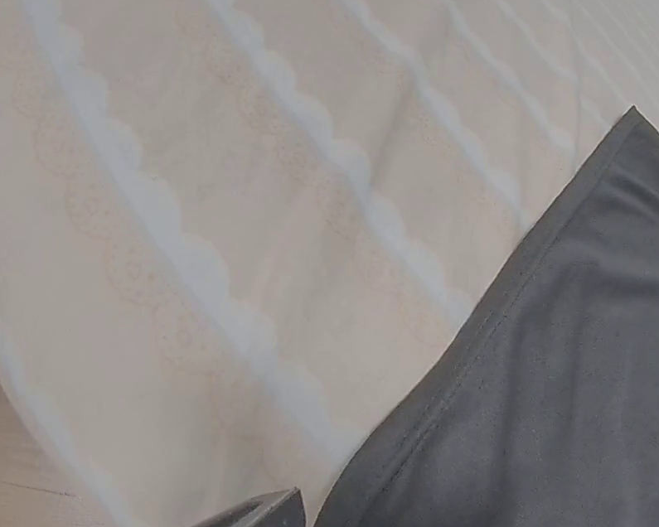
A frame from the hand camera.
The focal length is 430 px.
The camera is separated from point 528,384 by 169 millimeters.
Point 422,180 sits 204 millimeters from the camera.
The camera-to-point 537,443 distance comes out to 161 millimeters.
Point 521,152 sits 237 millimeters from the camera.
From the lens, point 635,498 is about 165 millimeters away.
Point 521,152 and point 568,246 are 68 millimeters apart.
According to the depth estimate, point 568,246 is 207 millimeters from the camera.
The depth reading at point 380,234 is 186 millimeters.
